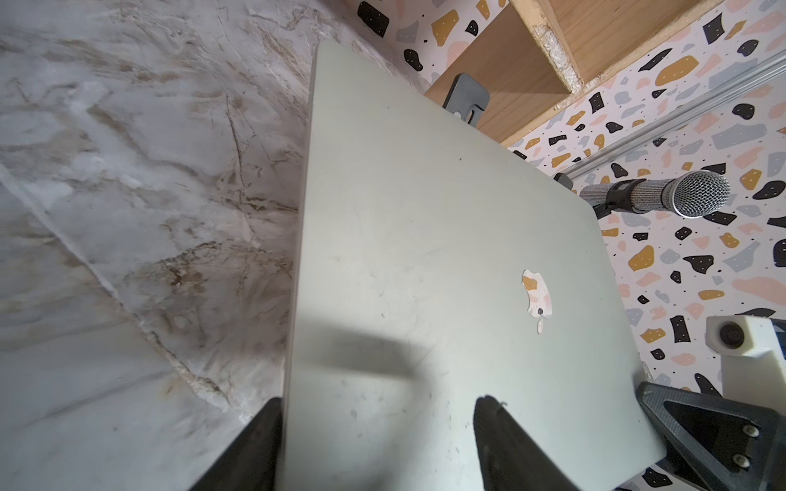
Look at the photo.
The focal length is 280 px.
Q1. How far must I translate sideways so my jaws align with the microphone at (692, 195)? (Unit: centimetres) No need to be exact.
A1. It comes to 35 cm right.

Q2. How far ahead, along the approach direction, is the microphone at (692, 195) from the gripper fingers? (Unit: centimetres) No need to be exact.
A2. 25 cm more.

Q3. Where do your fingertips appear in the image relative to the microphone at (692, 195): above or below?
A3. In the image, the fingertips are below the microphone at (692, 195).

